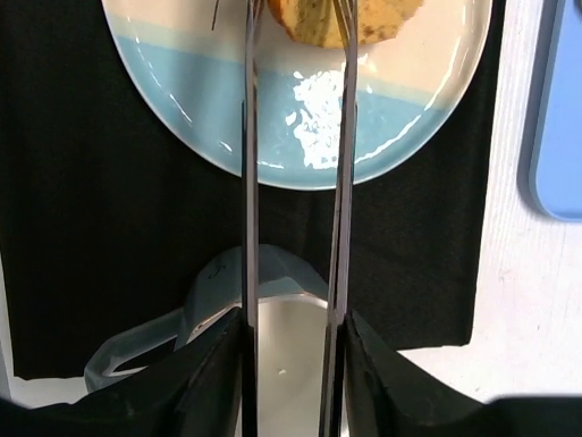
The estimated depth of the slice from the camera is 213 mm.
